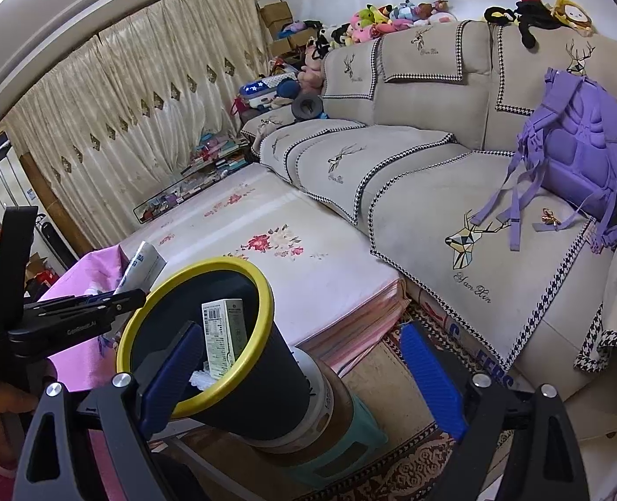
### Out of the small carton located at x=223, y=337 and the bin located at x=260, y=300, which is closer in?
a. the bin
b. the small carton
a

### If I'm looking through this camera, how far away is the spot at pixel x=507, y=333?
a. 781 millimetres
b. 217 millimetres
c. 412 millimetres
c

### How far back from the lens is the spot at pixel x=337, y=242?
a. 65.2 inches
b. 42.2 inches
b

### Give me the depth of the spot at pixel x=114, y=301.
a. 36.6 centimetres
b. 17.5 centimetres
b

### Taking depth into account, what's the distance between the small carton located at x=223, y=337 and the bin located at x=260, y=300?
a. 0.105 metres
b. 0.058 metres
a

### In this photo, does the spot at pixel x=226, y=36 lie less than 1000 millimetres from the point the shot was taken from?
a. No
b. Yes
a

